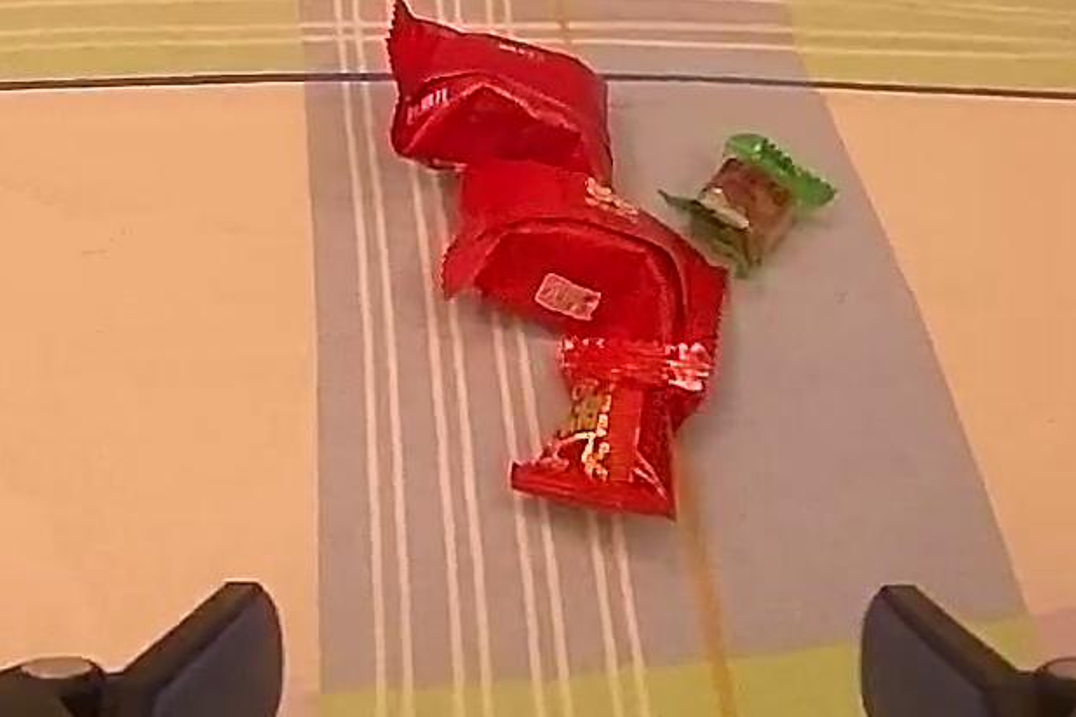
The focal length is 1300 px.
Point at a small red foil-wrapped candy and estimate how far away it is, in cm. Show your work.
Position in the image: (481, 98)
Edges: (396, 82), (606, 98)
Span in pixels = sqrt((606 - 396)^2 + (98 - 82)^2) = 211 px
True span ≈ 5.2 cm
Depth = focal length * true span / span in pixels = 1300 * 5.2 / 211 = 32.0 cm
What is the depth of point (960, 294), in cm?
32.4
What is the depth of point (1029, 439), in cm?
29.4
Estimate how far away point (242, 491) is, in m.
0.252
